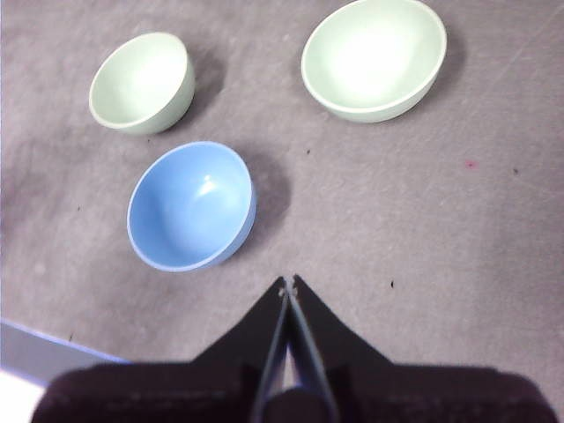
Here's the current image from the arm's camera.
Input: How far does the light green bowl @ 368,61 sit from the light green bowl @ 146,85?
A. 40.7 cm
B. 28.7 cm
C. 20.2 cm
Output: B
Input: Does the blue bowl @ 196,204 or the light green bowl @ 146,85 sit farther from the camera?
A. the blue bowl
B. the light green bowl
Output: B
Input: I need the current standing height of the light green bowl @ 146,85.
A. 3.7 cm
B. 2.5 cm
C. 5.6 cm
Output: C
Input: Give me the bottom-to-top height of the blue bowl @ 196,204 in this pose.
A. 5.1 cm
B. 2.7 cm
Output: A
